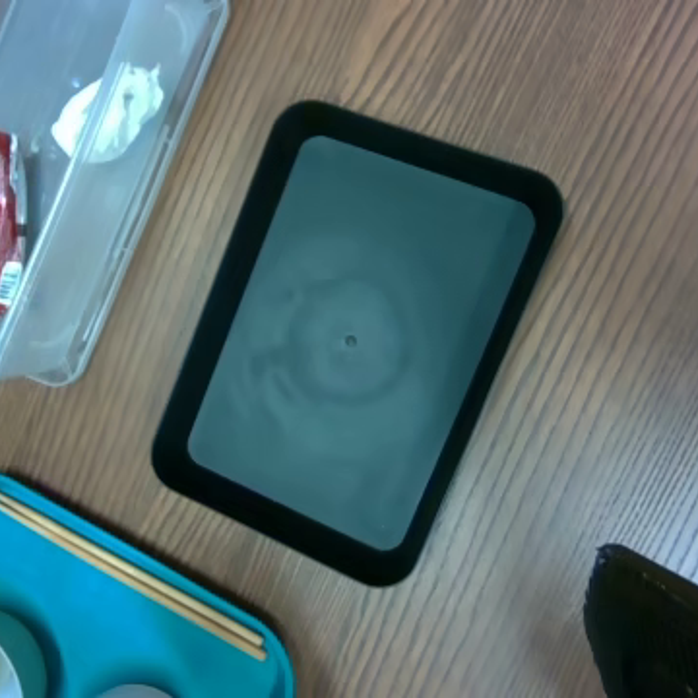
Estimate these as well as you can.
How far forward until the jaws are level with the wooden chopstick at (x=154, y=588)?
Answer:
Still 27.2 cm.
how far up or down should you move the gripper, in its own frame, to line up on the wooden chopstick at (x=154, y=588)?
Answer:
It's 28.1 cm down in the gripper's frame.
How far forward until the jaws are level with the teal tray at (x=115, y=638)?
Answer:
Still 26.6 cm.
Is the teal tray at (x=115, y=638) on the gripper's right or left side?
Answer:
My answer: left.
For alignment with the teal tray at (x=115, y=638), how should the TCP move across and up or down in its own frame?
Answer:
It's 12.9 cm left and 32.6 cm down in the gripper's frame.
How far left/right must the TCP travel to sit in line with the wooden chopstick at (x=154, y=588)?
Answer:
9.7 cm left, more or less.
